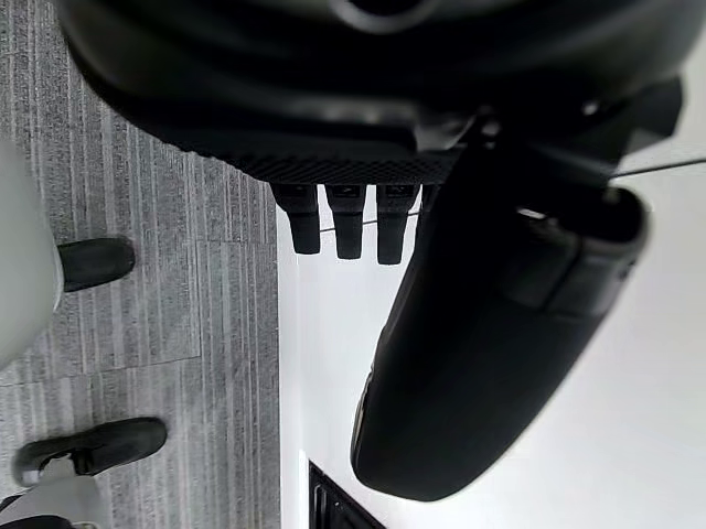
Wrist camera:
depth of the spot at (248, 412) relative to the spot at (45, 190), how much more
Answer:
20 cm.
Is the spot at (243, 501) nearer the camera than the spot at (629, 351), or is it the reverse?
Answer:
The spot at (629, 351).
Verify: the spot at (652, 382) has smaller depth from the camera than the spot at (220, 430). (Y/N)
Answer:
Y.
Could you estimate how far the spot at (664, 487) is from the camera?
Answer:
21 cm.
